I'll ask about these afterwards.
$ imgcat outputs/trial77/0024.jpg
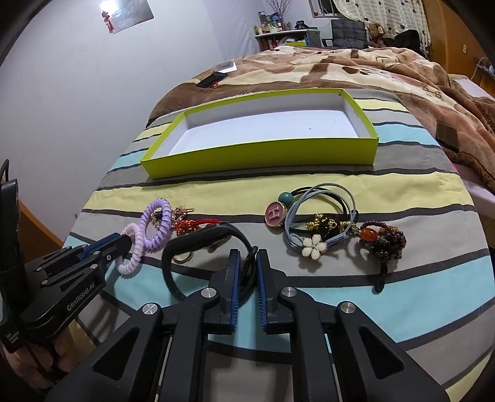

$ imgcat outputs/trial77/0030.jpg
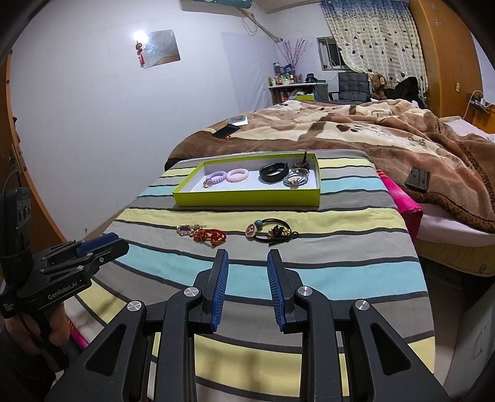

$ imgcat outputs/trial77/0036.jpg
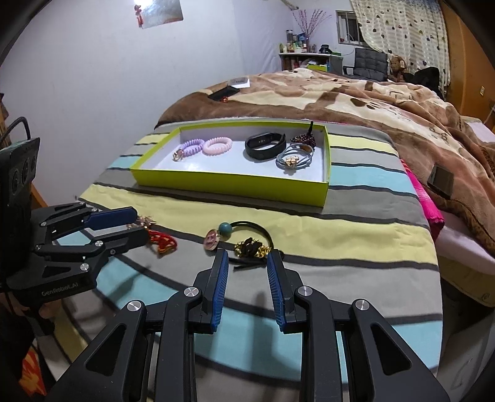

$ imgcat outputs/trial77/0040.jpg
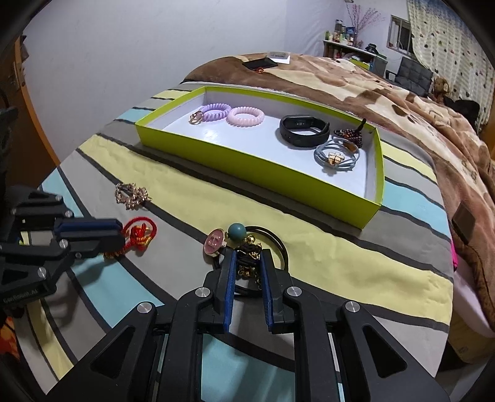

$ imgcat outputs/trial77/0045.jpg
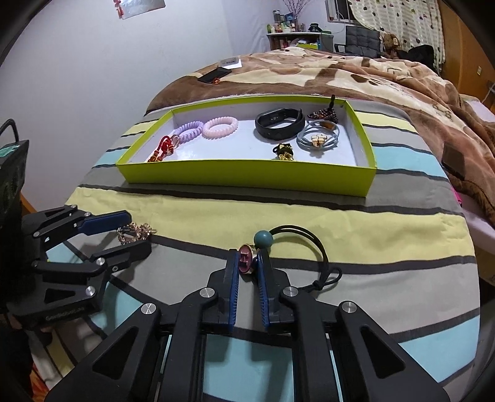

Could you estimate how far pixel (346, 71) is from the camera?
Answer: 0.558 m
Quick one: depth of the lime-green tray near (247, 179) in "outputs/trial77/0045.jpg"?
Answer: 0.161 m
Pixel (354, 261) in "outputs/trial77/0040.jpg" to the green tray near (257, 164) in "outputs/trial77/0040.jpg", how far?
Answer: 0.105 m
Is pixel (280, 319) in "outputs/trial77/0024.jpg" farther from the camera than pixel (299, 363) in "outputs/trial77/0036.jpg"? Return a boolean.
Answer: False
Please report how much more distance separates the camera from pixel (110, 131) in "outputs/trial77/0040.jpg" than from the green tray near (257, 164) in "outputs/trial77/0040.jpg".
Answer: 0.115 m
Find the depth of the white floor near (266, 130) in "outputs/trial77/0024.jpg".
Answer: 0.241 m
